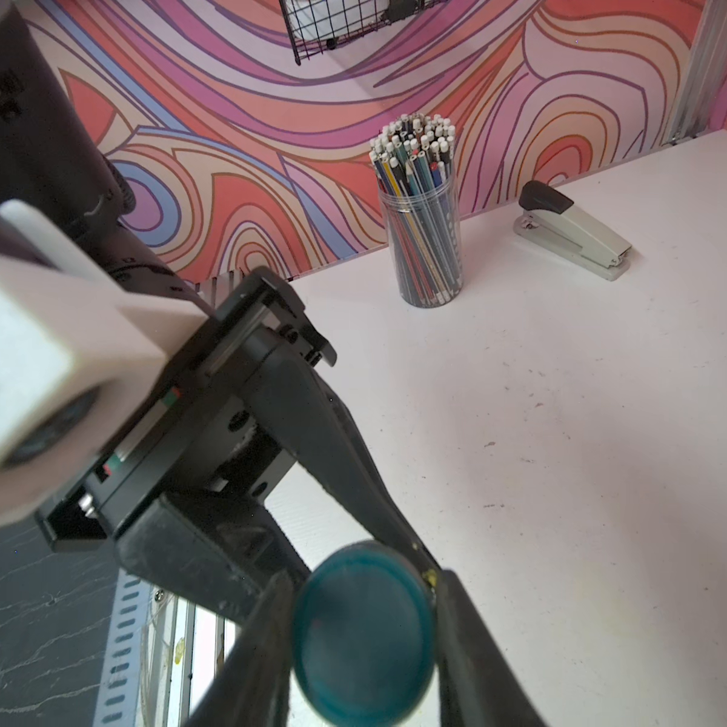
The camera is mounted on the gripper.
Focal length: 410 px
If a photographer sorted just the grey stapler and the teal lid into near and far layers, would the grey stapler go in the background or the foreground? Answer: The background
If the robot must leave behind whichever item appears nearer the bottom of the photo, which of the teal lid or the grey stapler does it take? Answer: The grey stapler
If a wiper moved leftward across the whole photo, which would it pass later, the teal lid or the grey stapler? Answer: The teal lid
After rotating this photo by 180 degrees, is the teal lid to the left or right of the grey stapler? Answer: Right
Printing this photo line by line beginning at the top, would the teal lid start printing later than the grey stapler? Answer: Yes
